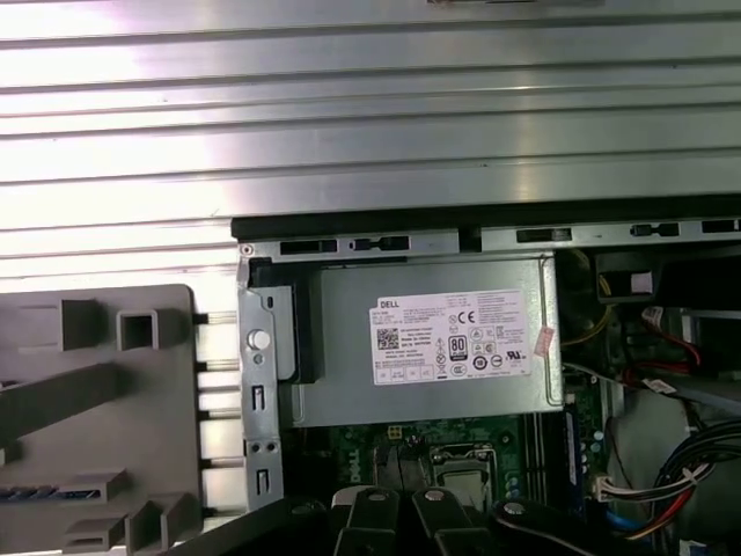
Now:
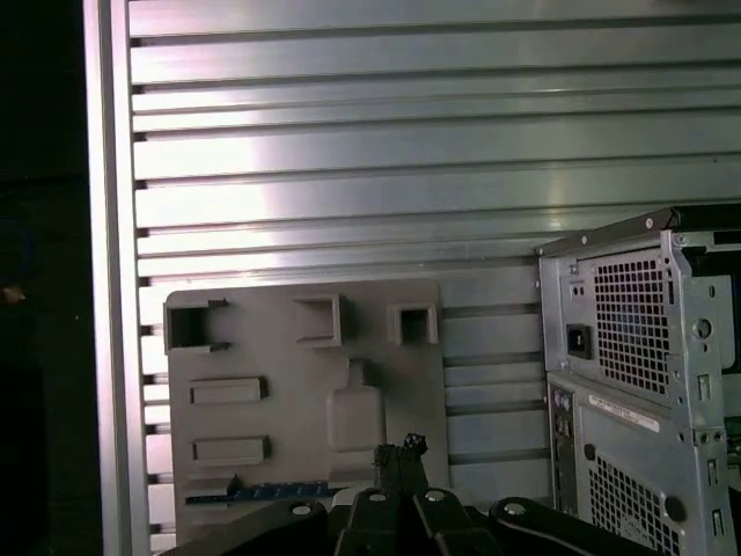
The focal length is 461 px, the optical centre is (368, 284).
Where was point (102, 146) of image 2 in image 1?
out of view
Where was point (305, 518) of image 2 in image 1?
on the gripper
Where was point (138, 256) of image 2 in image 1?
out of view
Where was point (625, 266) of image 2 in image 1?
hidden
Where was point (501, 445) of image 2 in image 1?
hidden
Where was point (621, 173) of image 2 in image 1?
[379, 178]
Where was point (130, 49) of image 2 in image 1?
out of view
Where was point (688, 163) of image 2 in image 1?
[449, 169]
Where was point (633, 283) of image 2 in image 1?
hidden
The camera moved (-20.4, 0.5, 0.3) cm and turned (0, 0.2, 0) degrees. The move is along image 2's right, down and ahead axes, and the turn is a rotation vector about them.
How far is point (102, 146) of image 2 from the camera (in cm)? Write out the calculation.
Match in image 1: out of view, so can't triangulate
Depth ≈ 37.3 cm
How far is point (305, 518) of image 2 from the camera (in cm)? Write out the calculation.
Match in image 1: it moves with the camera, so can't triangulate
Depth ≈ 10.7 cm
